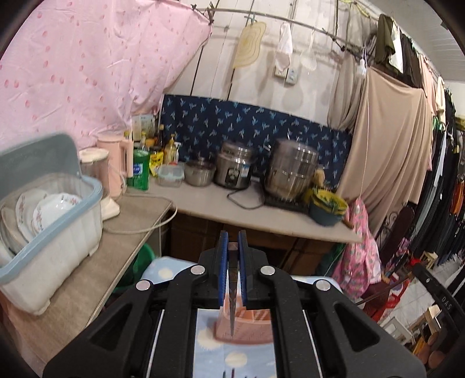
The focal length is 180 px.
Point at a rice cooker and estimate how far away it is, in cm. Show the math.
Location: (233, 169)
Opposite edges: (230, 188), (236, 144)
Size in the image = √((236 - 230)² + (188 - 144)²) = 44 px
Physical size ≈ 25.9 cm
Distance = focal length × physical size / size in the image = 180 × 25.9 / 44 = 106.0 cm
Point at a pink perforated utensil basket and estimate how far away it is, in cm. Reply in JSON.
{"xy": [249, 326], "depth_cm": 27.0}
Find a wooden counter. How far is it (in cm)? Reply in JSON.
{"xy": [221, 201], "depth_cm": 91.8}
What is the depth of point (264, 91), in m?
1.18
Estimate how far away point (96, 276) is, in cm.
31.0
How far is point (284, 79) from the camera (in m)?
1.12
